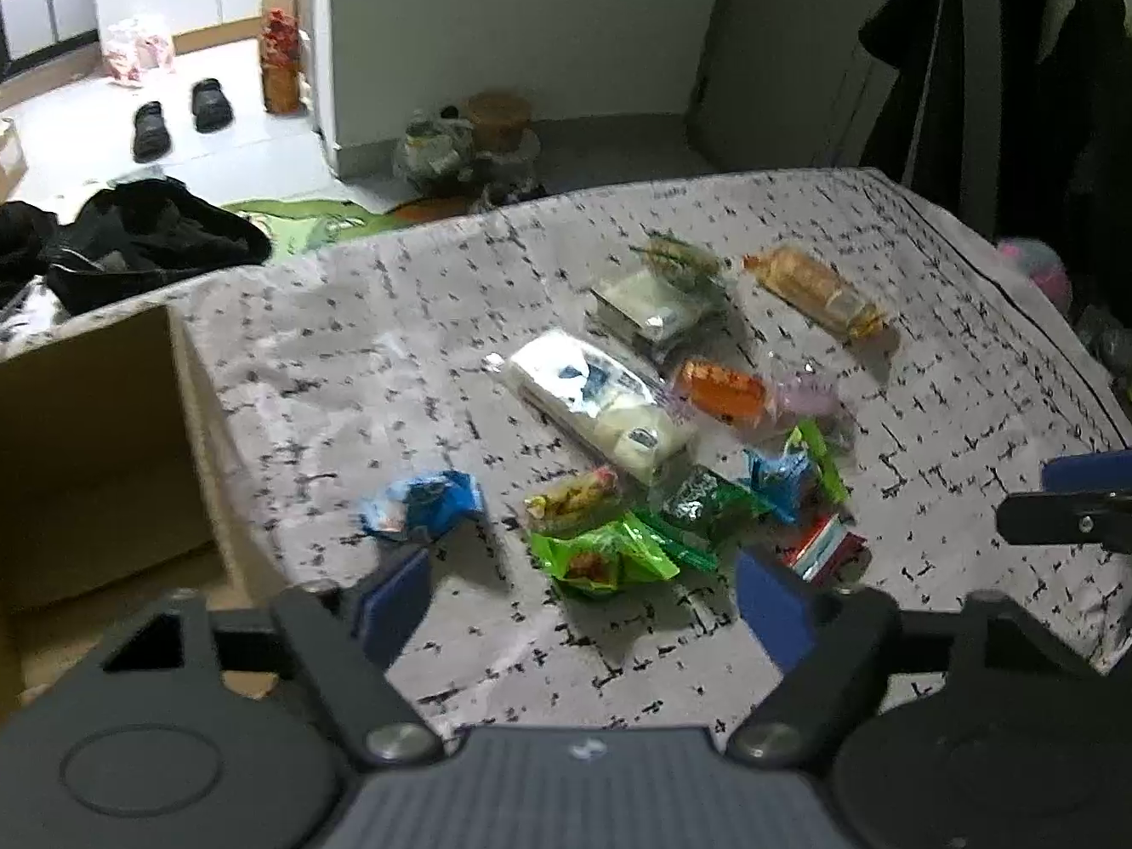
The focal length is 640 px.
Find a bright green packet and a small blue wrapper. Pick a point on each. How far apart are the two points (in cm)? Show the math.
Bright green packet: pixel (618, 554), depth ≈ 27.5 cm
Small blue wrapper: pixel (420, 508), depth ≈ 28.4 cm
Difference across the image ≈ 9.3 cm
Depth difference = 28.4 − 27.5 = 0.9 cm
Straight-line distance = √(difference across the image² + depth difference²) = √(9.3² + 0.9²) = 9.3 cm
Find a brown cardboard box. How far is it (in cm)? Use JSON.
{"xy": [80, 477], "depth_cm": 26.2}
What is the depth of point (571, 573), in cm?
27.4
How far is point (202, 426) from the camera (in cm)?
21.9
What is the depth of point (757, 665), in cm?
27.3
